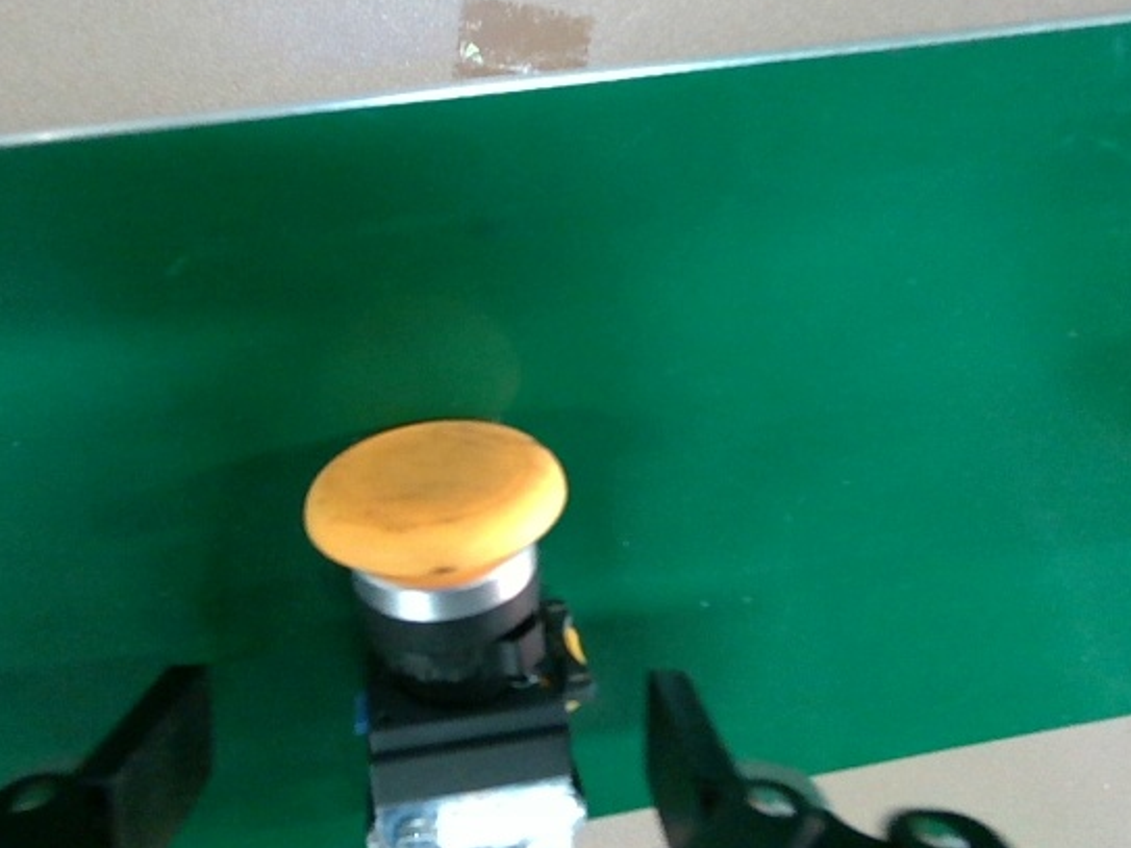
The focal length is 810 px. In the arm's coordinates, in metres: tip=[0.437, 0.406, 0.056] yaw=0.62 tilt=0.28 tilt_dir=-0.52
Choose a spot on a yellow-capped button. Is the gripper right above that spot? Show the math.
Yellow-capped button: pixel (421, 505)
Spot straight below the gripper: (435, 696)
Gap right in the picture ≈ -0.001 m
Gap up in the picture ≈ 0.055 m
Picture right, in the arm's axes = (cos(yaw), sin(yaw)) = (cos(0.62), sin(0.62)) = (0.814, 0.581)
Picture up, in the arm's axes = (-sin(yaw), cos(yaw)) = (-0.581, 0.814)
Move = gap right × picture right + gap up × picture up = -0.001 × (0.814, 0.581) + 0.055 × (-0.581, 0.814) = (-0.033, 0.044) m
Goal = tip + move = (0.437, 0.406) + (-0.033, 0.044) = (0.404, 0.450) m
Length of the move = √((-0.033)² + 0.044²) = 0.055 m
Lined up (within 0.02 m)? 0.055 ≥ 0.02, so no
